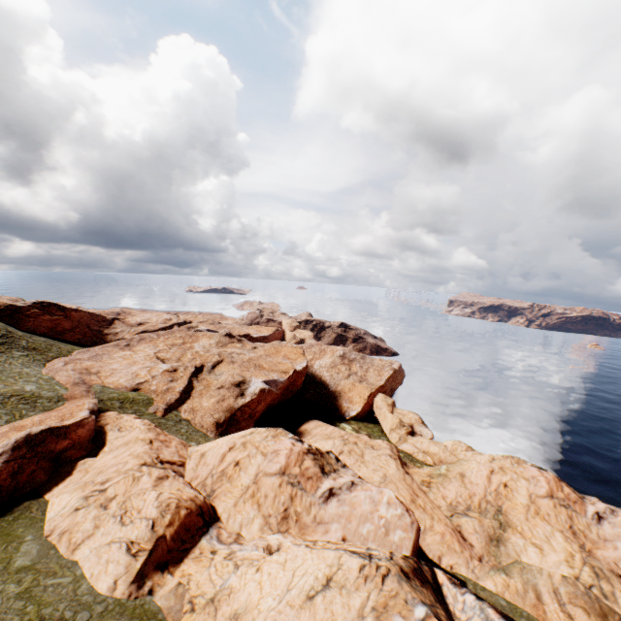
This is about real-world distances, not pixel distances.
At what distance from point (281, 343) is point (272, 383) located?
27352 mm

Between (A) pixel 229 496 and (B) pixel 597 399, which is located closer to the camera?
(A) pixel 229 496

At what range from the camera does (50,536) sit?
17.2 m

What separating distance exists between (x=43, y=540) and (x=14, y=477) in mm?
5774

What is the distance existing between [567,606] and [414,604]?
56.0 ft

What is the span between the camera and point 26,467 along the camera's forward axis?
828 inches

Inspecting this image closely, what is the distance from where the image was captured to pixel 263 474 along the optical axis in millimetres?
23094

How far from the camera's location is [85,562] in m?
15.8

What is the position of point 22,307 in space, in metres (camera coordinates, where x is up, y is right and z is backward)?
(0.61, -52.00, -56.12)

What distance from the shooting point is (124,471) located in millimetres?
21516

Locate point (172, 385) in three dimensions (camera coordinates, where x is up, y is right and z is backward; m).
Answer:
(-10.11, -18.59, -41.75)

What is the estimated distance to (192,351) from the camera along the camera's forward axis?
51250mm

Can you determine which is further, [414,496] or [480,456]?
[480,456]

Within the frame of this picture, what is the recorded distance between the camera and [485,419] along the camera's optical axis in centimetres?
6278

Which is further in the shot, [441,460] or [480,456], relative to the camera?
[441,460]

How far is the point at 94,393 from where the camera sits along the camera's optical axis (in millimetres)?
36188

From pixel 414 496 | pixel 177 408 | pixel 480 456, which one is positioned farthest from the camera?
pixel 177 408

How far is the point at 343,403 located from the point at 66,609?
48370 mm

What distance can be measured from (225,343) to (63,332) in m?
30.9

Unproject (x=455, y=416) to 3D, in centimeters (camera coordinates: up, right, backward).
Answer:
(-2157, 2945, -6303)

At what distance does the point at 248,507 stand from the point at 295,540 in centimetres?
400

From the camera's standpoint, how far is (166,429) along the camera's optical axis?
33844 millimetres

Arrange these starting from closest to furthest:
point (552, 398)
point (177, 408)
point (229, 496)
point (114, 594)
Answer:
1. point (114, 594)
2. point (229, 496)
3. point (177, 408)
4. point (552, 398)
